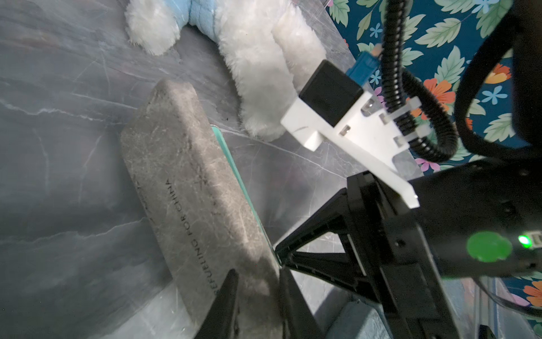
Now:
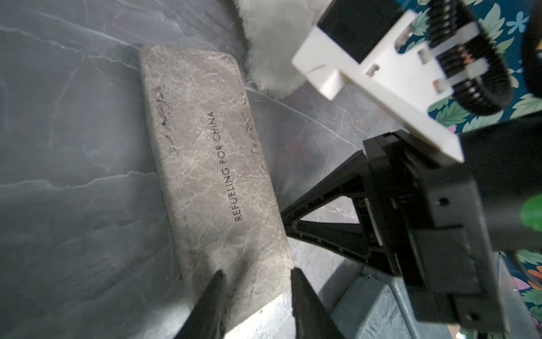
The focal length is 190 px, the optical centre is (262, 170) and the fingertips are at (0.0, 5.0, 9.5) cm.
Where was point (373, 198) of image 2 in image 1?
[353, 235]
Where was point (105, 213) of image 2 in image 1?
[121, 255]
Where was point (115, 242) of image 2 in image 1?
[129, 281]
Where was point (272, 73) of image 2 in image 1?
[261, 123]
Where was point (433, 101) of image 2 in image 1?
[395, 153]
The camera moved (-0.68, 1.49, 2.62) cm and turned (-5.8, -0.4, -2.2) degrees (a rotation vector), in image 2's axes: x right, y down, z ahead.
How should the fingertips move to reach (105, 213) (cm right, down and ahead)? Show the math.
Same point in image 1: (121, 255)
Lens distortion: small
Corrected for the turn = (121, 255) rotated by (5.8, 0.4, 2.2) degrees = (126, 227)
Disparity in x = 126 - 105 = 21 px
Pixels from centre = 126 - 262 = -136 px
Depth = (focal length * move right - pixels from centre * move ahead) / disparity = (190 * (-0.68) - (-136) * 2.62) / 21 = (-129.2 - (-356.32)) / 21 = 227.12 / 21 = 10.8 cm
Right of the camera = (x - centre x) * depth / focal length = (105 - 262) * 10.8 / 190 = -8.9 cm
Down from the camera = (y - centre y) * depth / focal length = (213 - 170) * 10.8 / 190 = 2.4 cm
Offset = (right, down, depth) - fingertips = (-8.9, 2.4, 10.8) - (0.0, 5.0, 9.5) = (-8.9, -2.6, 1.3) cm
Is that point where the fingertips would close? no
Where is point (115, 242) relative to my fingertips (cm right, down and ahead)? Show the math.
Same point in image 1: (129, 281)
Lens distortion: small
Corrected for the turn = (129, 281) rotated by (5.8, 0.4, 2.2) degrees = (134, 251)
Disparity in x = 134 - 115 = 19 px
Pixels from centre = 134 - 262 = -128 px
Depth = (focal length * move right - pixels from centre * move ahead) / disparity = (190 * (-0.68) - (-128) * 2.62) / 19 = (-129.2 - (-335.36)) / 19 = 206.16 / 19 = 10.9 cm
Right of the camera ≈ -8.5 cm
Down from the camera ≈ 3.8 cm
Offset = (right, down, depth) - fingertips = (-8.5, 3.8, 10.9) - (0.0, 5.0, 9.5) = (-8.5, -1.2, 1.4) cm
Is that point where the fingertips would close? no
